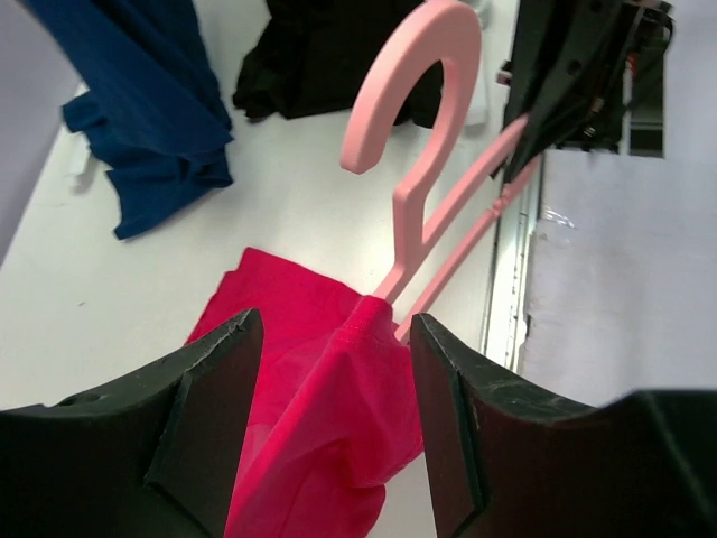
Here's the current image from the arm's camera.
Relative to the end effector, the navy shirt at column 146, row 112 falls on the left.
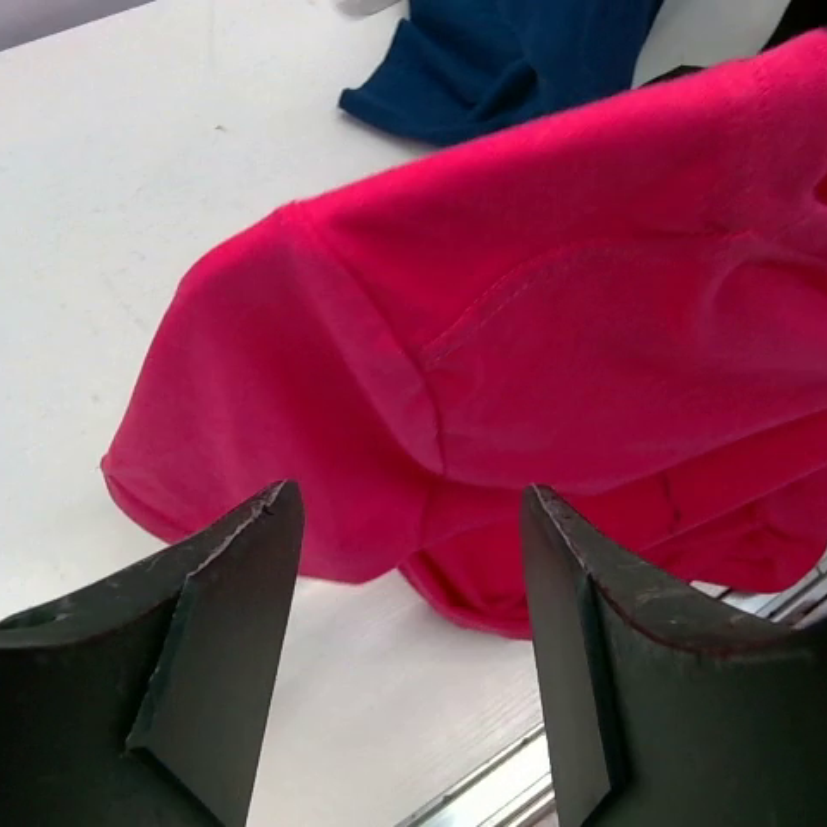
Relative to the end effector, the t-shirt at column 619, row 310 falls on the right.
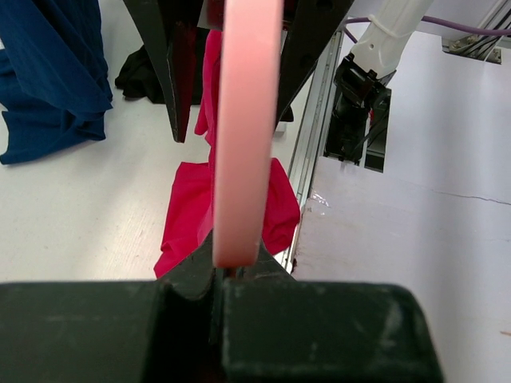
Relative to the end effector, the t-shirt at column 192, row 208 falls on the left.
